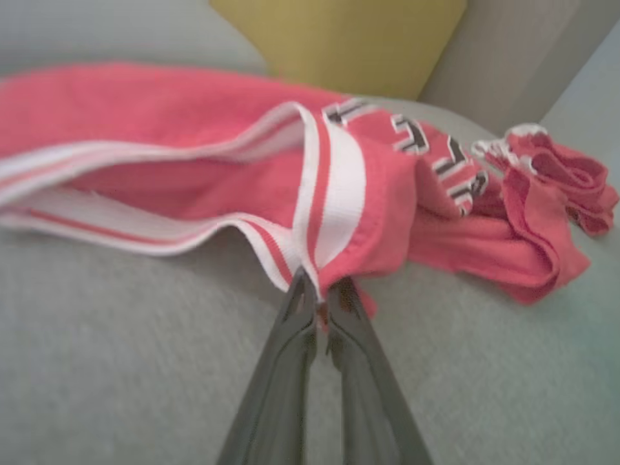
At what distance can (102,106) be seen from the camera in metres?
0.14

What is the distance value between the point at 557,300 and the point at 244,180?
23.4cm

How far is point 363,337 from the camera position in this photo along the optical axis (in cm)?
7.4

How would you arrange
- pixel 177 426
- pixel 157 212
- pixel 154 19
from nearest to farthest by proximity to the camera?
pixel 177 426
pixel 157 212
pixel 154 19

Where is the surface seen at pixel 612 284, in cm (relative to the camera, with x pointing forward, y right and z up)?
(26.9, 27.7, -4.7)

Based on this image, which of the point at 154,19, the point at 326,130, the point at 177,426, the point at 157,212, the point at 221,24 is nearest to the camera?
the point at 177,426

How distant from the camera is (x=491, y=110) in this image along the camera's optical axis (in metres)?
0.62

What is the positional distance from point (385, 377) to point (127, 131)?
0.14m

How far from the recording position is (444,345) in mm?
155

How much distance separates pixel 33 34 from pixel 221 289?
1.390 ft

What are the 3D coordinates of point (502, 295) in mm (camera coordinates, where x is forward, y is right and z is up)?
(198, 125, -41)

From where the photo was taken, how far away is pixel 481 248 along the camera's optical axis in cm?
18.5

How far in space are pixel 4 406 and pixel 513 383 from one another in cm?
21.0

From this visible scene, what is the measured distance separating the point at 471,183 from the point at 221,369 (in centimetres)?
17.0

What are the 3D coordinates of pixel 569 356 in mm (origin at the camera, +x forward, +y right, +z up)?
(183, 162, -77)

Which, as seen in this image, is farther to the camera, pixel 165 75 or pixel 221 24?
pixel 221 24

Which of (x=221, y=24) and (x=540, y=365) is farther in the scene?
(x=221, y=24)

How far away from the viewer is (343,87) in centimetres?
55.9

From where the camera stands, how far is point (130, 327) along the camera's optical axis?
0.12 meters

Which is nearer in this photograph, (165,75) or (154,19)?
(165,75)

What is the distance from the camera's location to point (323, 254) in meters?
0.10

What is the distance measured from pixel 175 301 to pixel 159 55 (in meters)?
0.42

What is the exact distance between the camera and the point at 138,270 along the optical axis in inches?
5.29
